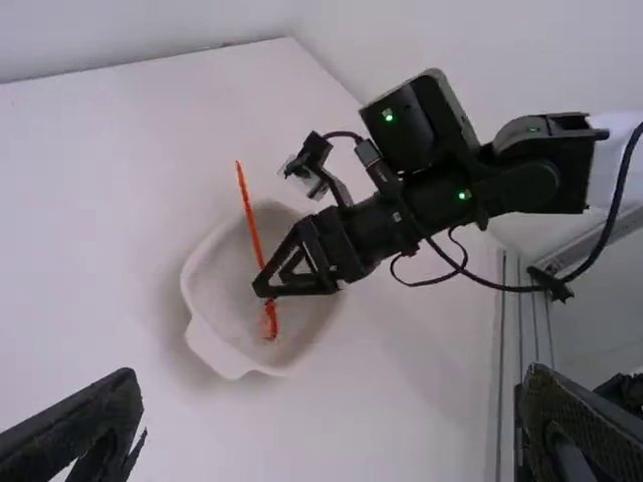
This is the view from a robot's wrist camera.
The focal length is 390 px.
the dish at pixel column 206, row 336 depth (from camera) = 30.8 centimeters.
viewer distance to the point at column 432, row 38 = 78.8 centimeters.
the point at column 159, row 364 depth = 31.7 centimeters.
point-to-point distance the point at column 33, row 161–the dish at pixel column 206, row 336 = 22.9 centimeters.
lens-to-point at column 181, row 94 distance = 52.7 centimeters.
